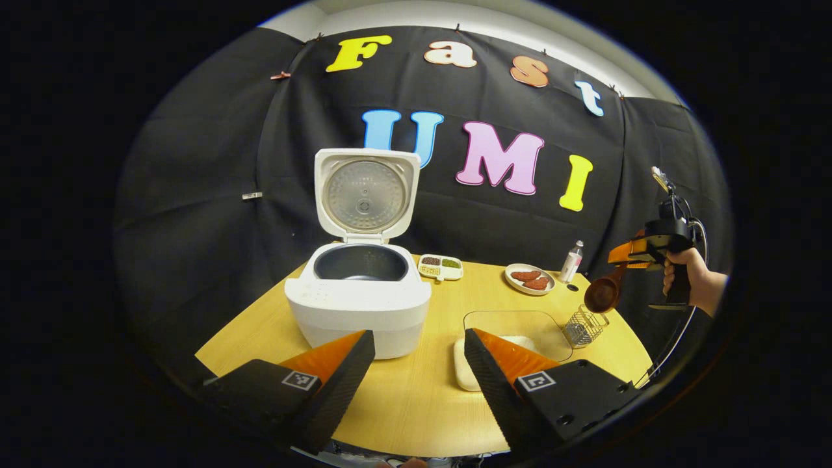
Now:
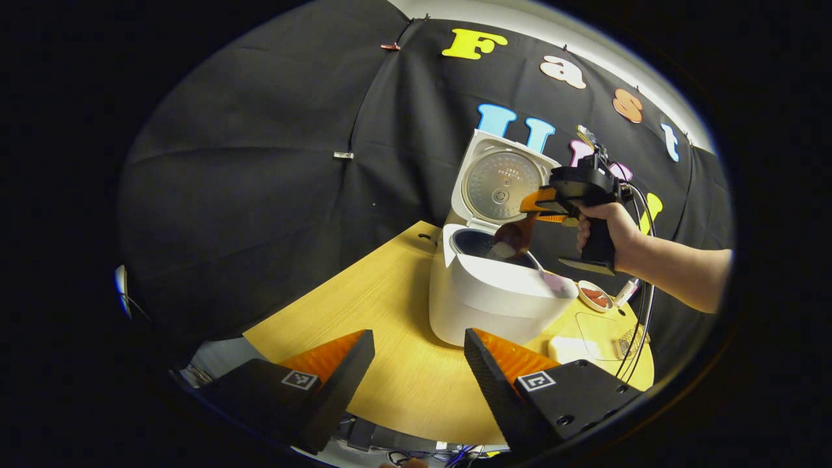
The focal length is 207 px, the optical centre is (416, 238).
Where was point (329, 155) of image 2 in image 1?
[238, 198]
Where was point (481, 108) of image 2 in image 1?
[365, 116]
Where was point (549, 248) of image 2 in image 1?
[470, 240]
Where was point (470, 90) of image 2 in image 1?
[354, 100]
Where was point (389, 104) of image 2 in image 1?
[283, 135]
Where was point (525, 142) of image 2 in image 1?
[413, 138]
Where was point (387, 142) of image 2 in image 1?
[287, 172]
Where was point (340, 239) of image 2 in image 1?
[273, 271]
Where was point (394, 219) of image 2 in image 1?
[312, 243]
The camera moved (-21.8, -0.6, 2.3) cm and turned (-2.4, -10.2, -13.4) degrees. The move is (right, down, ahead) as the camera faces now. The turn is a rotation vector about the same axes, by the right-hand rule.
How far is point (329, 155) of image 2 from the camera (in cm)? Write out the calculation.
In image 1: (238, 198)
Lens distortion: too large to triangulate
Depth ≈ 72.8 cm
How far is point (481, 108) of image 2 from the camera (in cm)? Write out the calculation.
In image 1: (365, 116)
Lens distortion: too large to triangulate
Depth ≈ 67.4 cm
